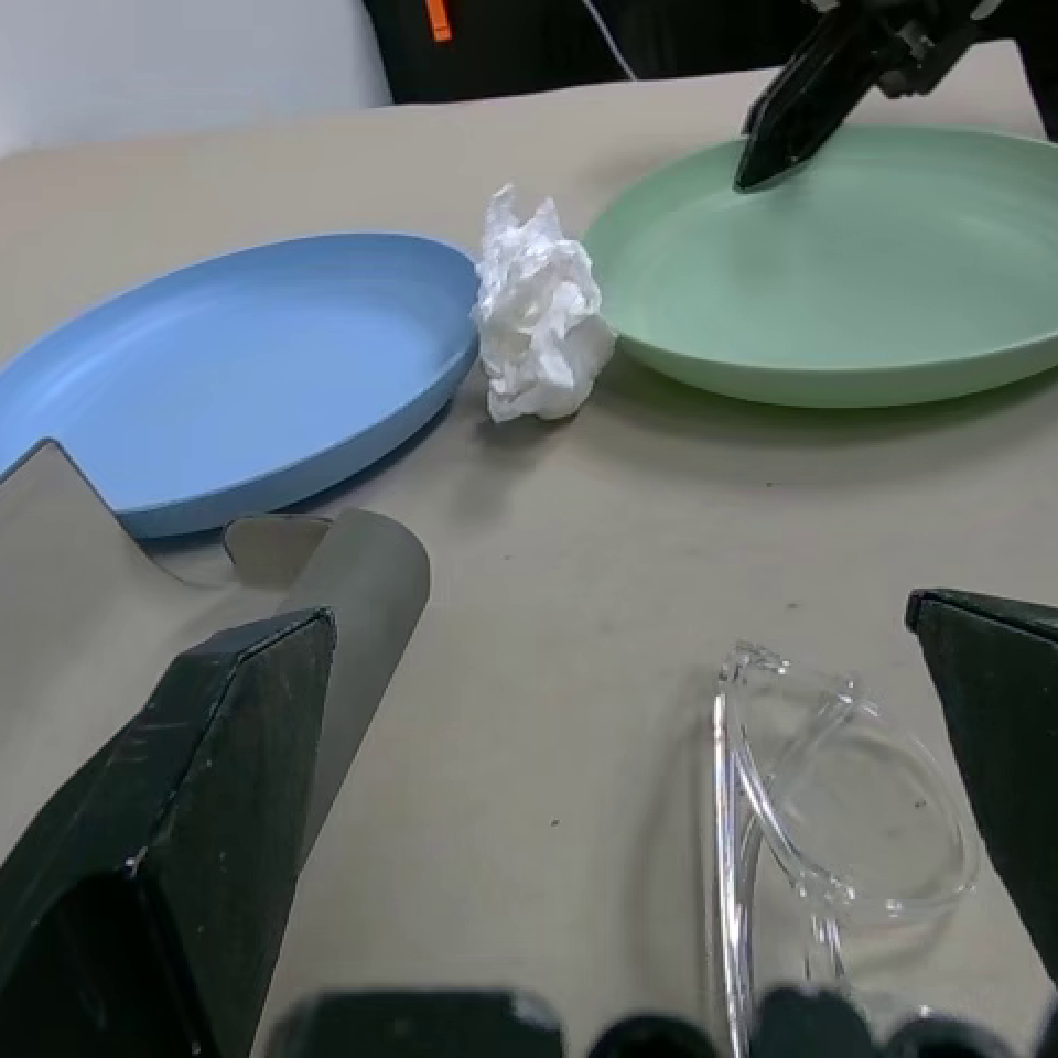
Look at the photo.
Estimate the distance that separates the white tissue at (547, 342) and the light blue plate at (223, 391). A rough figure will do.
The actual distance between the white tissue at (547, 342) and the light blue plate at (223, 391) is close to 13cm.
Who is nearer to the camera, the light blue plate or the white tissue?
Comparing how far the light blue plate and the white tissue are from the camera, the nearer is the white tissue.
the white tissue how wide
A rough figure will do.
A grasp on the white tissue requires a jaw opening of about 4cm.
